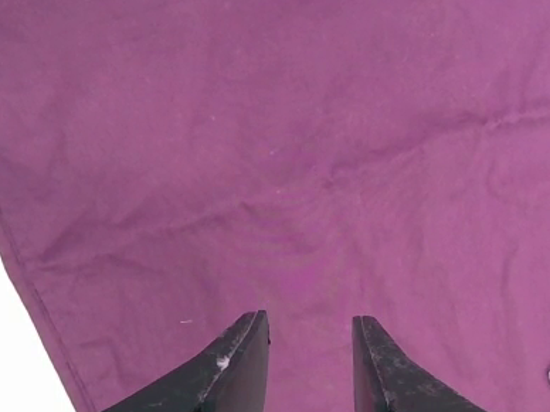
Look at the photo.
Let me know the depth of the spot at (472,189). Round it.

roughly 38 centimeters

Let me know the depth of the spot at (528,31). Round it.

roughly 38 centimeters

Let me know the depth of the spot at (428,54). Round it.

roughly 36 centimeters

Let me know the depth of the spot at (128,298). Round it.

roughly 32 centimeters

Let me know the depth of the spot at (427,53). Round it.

roughly 36 centimeters

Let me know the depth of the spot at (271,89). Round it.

roughly 34 centimeters

